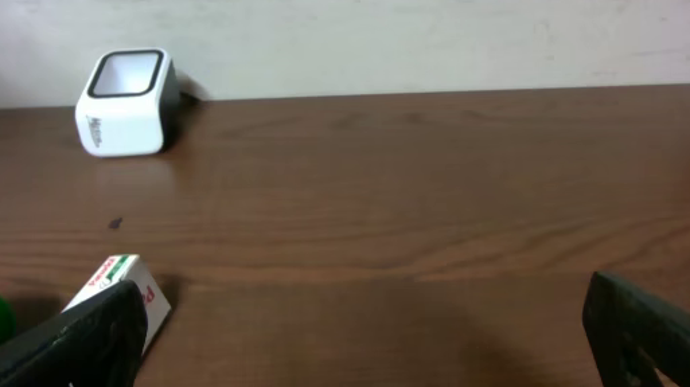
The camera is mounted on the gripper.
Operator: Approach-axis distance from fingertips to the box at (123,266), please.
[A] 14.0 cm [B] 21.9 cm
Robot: A
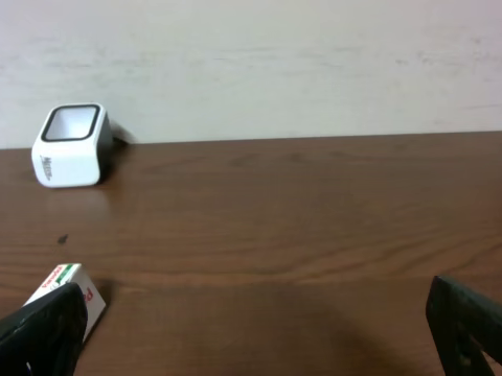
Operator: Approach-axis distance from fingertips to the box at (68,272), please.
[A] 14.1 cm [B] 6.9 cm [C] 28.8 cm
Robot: A
